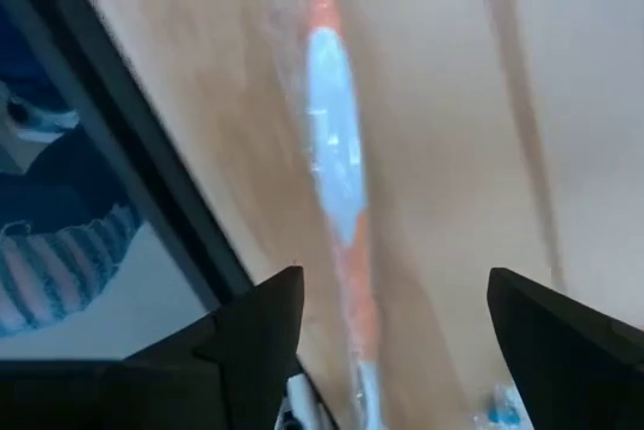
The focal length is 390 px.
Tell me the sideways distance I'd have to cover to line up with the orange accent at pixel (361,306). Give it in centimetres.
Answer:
1.0 cm left to line up with the orange accent at pixel (361,306).
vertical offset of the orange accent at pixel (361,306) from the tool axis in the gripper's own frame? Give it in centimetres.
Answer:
The up/down offset of the orange accent at pixel (361,306) from the tool axis, in the gripper's frame, is 2.1 cm down.
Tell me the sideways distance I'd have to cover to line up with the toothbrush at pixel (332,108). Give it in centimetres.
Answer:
1.9 cm left to line up with the toothbrush at pixel (332,108).
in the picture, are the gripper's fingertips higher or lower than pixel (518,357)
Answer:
The gripper's fingertips are higher in the picture.
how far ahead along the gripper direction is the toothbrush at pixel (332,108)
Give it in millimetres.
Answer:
18 mm.
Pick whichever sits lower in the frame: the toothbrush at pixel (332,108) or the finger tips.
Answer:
In the frame, the finger tips appear lower than the toothbrush at pixel (332,108).
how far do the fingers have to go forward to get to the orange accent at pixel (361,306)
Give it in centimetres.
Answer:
It's 2.0 cm.
